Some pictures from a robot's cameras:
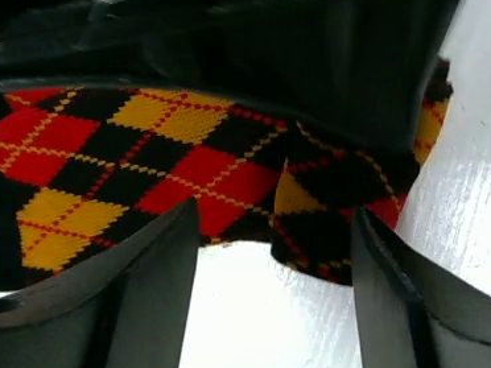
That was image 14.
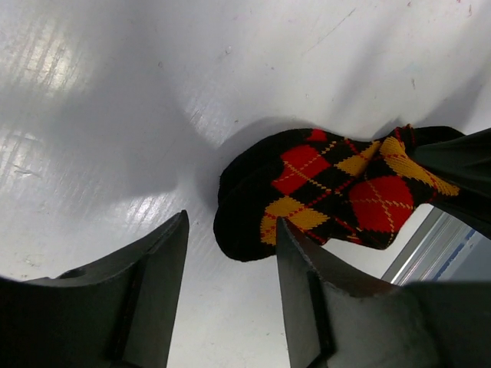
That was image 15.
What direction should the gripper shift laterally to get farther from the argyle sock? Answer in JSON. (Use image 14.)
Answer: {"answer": "right"}
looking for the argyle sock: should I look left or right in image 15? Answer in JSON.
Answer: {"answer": "right"}
